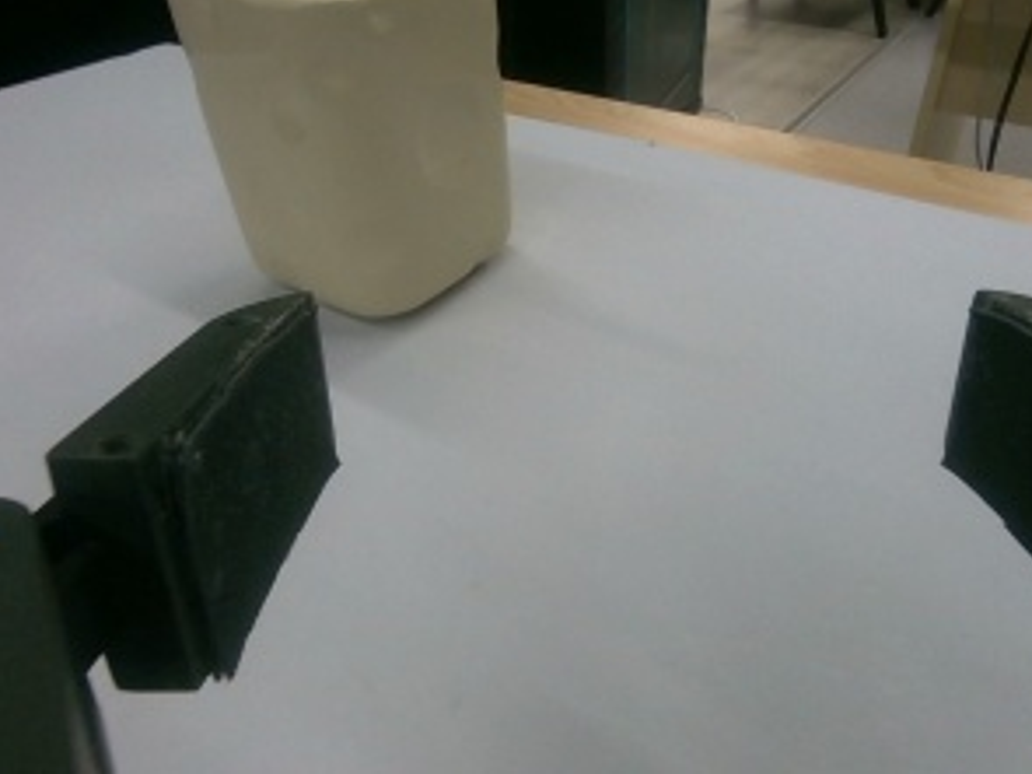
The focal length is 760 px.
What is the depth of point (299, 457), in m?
0.088
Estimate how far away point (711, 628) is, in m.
0.170
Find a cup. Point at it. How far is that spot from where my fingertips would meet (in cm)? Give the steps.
Where the fingertips would meet: pixel (646, 412), depth ≈ 11.2 cm
Cup: pixel (337, 33), depth ≈ 20.4 cm
Ahead = object depth - fingertip depth = 20.4 - 11.2 = 9.2 cm
Right of the fingertips ≈ -7.6 cm
Down from the fingertips ≈ -9.5 cm
Total distance = √(ahead² + right² + down²) = √(9.2² + (-7.6)² + (-9.5)²) = 15.3 cm
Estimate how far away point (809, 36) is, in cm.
310.2
